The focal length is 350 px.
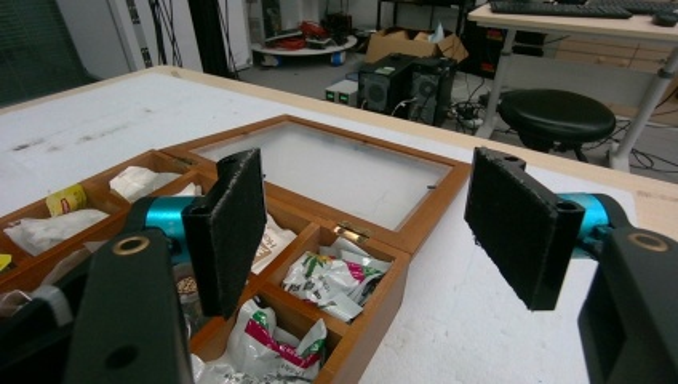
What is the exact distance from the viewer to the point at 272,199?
0.263m

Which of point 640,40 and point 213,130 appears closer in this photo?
point 213,130

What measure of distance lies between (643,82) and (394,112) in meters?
1.012

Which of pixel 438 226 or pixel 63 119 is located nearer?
pixel 438 226

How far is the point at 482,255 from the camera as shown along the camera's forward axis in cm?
28.5

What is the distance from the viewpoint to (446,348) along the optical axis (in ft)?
0.721

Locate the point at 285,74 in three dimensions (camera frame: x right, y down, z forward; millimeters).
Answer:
(-404, -910, 2669)

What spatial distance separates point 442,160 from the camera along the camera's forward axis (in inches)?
14.81

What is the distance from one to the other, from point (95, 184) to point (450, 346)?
0.961 feet

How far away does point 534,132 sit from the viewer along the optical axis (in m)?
0.984

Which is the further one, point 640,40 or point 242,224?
point 640,40

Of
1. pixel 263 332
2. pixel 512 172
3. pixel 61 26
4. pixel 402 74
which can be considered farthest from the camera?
pixel 61 26

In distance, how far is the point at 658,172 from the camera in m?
1.575

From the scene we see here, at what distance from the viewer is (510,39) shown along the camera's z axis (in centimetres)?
149.3

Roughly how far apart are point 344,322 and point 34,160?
437 millimetres

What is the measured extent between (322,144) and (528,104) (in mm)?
873

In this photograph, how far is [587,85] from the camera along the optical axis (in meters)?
1.487

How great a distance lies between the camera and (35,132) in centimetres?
46.7

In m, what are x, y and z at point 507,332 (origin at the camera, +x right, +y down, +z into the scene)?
(0.113, 0.093, 0.229)

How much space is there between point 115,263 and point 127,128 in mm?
489

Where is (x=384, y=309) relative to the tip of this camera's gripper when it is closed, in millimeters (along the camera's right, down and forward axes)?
(18, 59, 86)

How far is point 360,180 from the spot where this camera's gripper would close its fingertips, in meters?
0.262

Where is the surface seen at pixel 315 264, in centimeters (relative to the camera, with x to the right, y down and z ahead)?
(-1.3, 4.4, 21.1)

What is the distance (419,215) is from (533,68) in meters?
1.641

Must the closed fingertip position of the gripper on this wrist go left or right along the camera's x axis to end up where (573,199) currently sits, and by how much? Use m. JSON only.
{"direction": "right", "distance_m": 0.049}

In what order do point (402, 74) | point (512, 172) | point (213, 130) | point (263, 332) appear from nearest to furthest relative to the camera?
point (512, 172) → point (263, 332) → point (213, 130) → point (402, 74)

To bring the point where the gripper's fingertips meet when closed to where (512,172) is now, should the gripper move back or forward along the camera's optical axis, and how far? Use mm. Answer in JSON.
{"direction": "back", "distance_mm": 21}
